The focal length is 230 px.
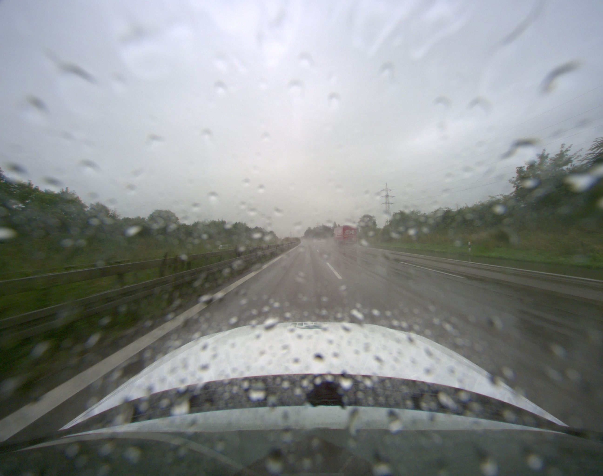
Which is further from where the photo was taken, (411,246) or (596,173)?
(411,246)

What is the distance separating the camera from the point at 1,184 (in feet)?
78.0

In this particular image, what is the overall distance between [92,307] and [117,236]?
4060cm

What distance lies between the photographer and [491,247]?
19.6 m

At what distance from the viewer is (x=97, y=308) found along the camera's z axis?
12.1 feet

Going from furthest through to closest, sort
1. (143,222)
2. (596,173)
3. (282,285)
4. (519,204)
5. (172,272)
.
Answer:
1. (143,222)
2. (519,204)
3. (596,173)
4. (282,285)
5. (172,272)

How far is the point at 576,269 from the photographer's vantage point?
39.1 feet

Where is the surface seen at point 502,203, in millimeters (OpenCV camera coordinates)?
(21300, -3577, 24438)

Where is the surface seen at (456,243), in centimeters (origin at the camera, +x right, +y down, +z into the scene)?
(1650, 77, 2464)

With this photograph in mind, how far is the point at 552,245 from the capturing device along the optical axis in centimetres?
1558

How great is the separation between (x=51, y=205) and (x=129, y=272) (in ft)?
124

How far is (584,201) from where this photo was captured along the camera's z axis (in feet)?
57.9

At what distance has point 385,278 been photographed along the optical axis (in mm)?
8394

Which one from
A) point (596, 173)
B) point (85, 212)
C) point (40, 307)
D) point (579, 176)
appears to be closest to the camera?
point (40, 307)

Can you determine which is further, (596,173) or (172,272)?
(596,173)

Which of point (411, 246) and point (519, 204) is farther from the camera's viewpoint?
point (411, 246)

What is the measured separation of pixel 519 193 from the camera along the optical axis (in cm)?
2172

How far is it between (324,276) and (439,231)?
93.7 feet

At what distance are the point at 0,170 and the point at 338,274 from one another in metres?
36.7

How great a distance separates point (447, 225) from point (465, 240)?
807cm

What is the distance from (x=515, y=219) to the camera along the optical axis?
21888mm

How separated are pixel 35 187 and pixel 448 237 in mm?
49329

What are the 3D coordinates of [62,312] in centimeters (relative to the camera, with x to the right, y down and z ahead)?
(-338, 104, 314)
